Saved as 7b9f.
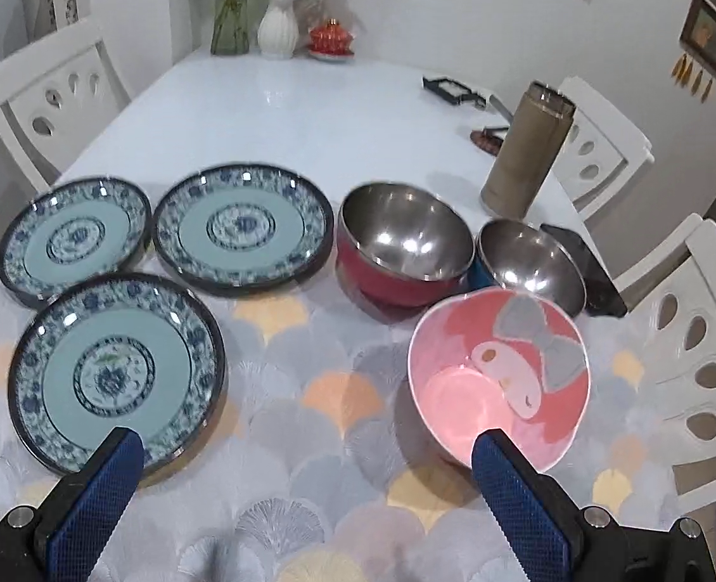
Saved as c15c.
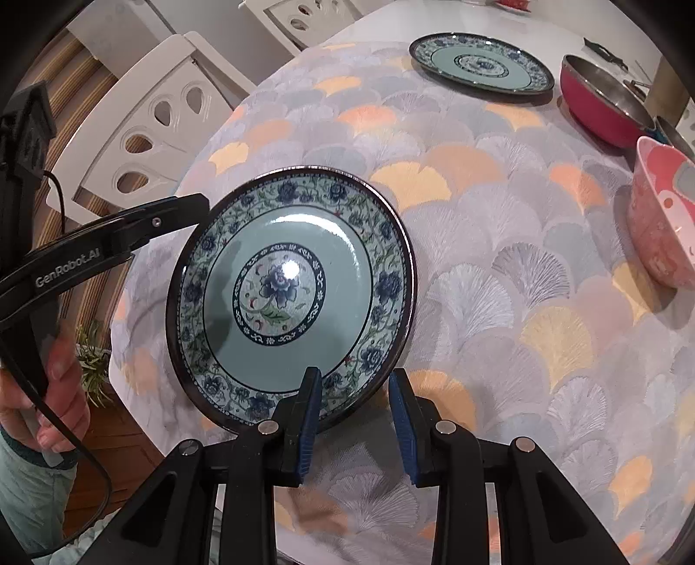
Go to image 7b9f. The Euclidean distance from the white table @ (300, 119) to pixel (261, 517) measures 55 cm.
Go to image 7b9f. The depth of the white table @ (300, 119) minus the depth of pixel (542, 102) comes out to 19 cm.
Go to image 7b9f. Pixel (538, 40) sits 79 cm from the camera.
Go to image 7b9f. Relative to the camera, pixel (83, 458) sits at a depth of 19 cm.
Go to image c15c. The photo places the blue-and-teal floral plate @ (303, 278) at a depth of 16 cm.
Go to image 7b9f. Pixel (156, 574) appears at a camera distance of 17 cm.
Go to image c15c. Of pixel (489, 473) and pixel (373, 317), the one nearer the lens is pixel (489, 473).
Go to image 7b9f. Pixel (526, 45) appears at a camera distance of 81 cm.
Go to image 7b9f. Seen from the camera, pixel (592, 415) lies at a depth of 31 cm.
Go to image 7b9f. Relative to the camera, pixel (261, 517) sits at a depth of 21 cm.
